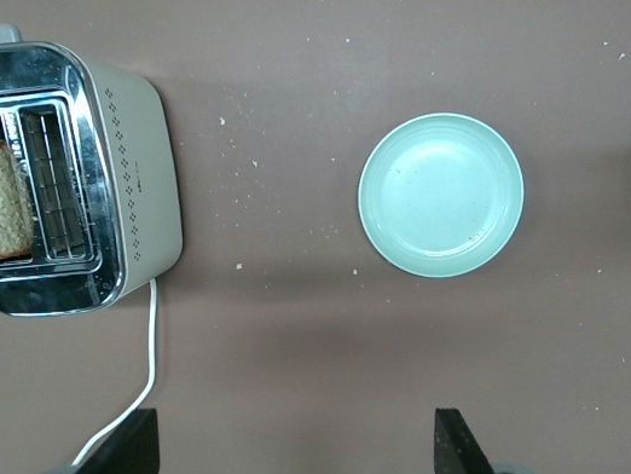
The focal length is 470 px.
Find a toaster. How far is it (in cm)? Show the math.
Position in the image: (80, 121)
Endpoints: (31, 43), (90, 310)
Apparent size = √((90 - 31)² + (310 - 43)²) = 273 px
True size ≈ 24.2 cm
Depth = focal length · true size / apparent size = 470 · 24.2 / 273 = 41.7 cm
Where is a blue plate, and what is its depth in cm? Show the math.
Position in the image: (440, 186)
Endpoints: (358, 195), (522, 195)
Apparent size = 522 - 358 = 164 px
True size ≈ 19.7 cm
Depth = focal length · true size / apparent size = 470 · 19.7 / 164 = 56.5 cm
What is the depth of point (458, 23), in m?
0.550
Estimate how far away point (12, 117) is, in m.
0.412
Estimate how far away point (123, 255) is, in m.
0.440
